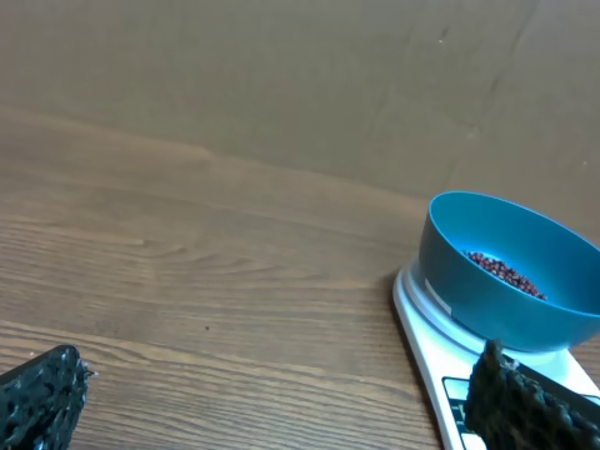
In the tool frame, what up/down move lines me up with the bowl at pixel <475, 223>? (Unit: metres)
Down 0.107 m.
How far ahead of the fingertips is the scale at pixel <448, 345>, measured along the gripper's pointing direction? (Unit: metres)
0.181 m.
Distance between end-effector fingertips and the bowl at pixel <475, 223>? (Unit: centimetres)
37.6 cm.
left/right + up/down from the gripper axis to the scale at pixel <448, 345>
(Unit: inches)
Right 5.3 in, down 6.2 in.
